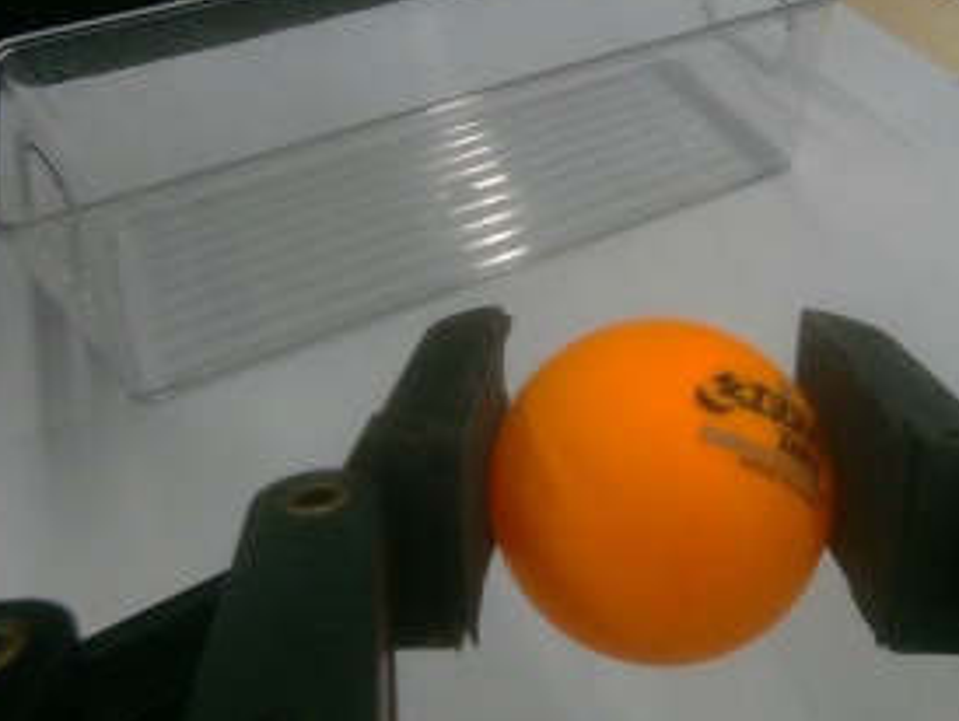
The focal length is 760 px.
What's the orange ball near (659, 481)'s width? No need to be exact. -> About 4 centimetres across.
